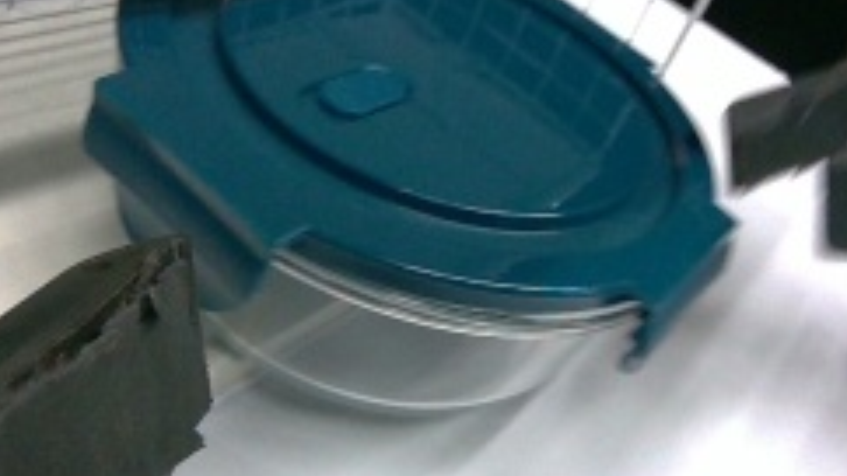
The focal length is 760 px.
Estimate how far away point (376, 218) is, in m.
0.149
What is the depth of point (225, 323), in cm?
19.3
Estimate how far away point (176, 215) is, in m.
0.144
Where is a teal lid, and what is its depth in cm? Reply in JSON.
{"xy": [407, 110], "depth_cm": 18.0}
